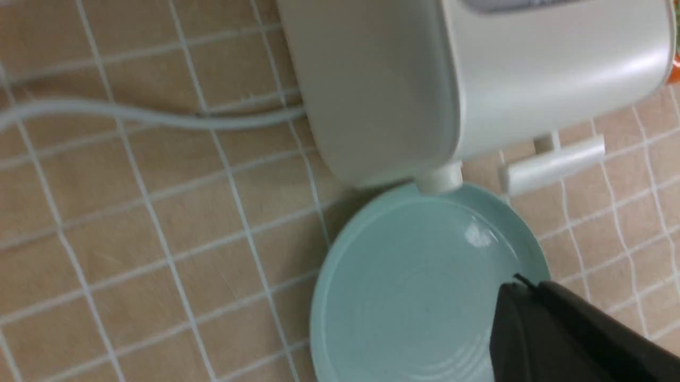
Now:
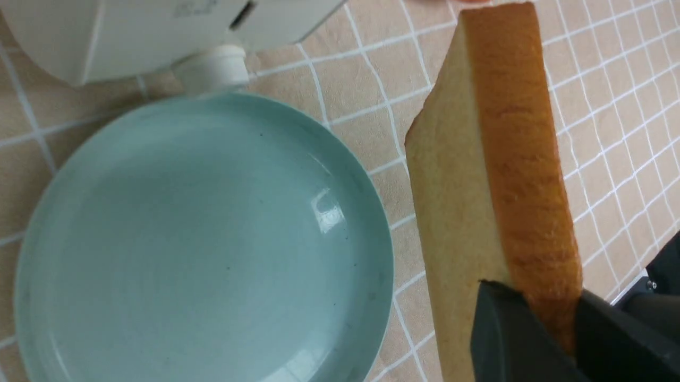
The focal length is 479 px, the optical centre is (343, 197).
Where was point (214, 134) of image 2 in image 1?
[427, 207]
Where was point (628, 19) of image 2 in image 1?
out of view
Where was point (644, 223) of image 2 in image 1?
out of view
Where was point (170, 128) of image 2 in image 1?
[399, 204]
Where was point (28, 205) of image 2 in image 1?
[309, 255]
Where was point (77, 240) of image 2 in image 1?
[337, 282]
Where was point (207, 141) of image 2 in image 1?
[422, 212]
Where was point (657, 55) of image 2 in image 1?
out of view
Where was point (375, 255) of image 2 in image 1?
hidden
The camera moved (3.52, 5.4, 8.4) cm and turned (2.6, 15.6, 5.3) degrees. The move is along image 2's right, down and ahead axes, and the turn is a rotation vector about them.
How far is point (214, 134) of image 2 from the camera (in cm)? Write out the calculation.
Same point in image 1: (427, 207)
Lens distortion: small
With the camera's turn undone = (427, 207) rotated by (-2.6, -15.6, -5.3) degrees = (297, 227)
Shift in y = 227 - 134 = 93 px
Pixels from centre = 227 - 197 = 30 px
Depth = (focal length × move down - pixels from centre × move ahead) / shift = (479 × 5.4 - 30 × 8.4) / 93 = (2586.6 - 252) / 93 = 2334.6 / 93 = 25.1 cm
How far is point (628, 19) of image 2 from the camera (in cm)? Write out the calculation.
Same point in image 1: out of view, so can't triangulate
Depth ≈ 57.5 cm
